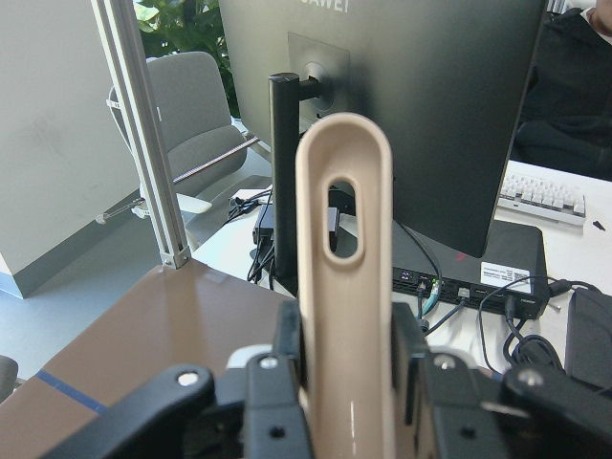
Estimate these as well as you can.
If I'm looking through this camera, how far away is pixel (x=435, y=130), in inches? Somewhere near 20.1 in.
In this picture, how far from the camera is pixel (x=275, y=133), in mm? Approximately 601 mm.
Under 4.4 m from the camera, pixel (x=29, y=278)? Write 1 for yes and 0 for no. 1
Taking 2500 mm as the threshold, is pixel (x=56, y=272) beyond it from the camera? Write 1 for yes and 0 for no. 0
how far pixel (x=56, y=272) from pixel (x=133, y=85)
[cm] I'd say 174.6 cm.
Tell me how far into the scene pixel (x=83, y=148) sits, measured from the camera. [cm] Pixel (x=83, y=148) sits about 178.5 cm away.
